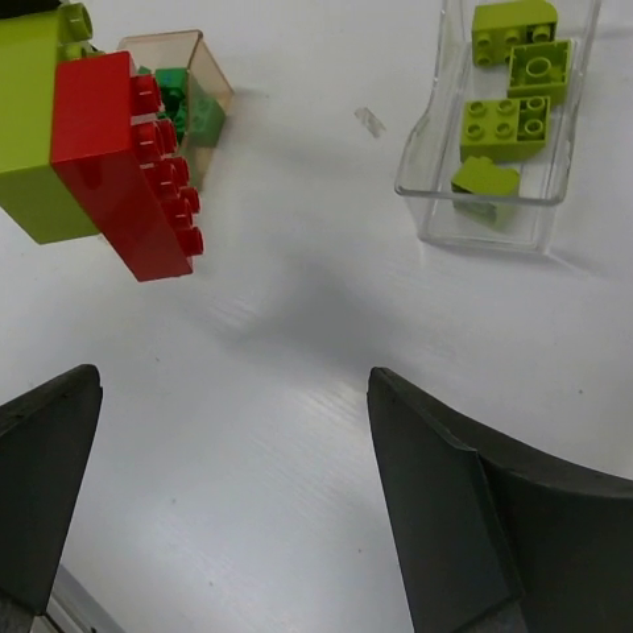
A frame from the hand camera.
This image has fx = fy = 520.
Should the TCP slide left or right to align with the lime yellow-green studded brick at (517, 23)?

right

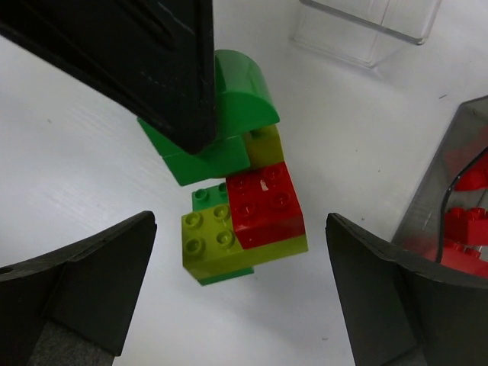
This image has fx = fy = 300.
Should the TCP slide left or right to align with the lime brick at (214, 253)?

left

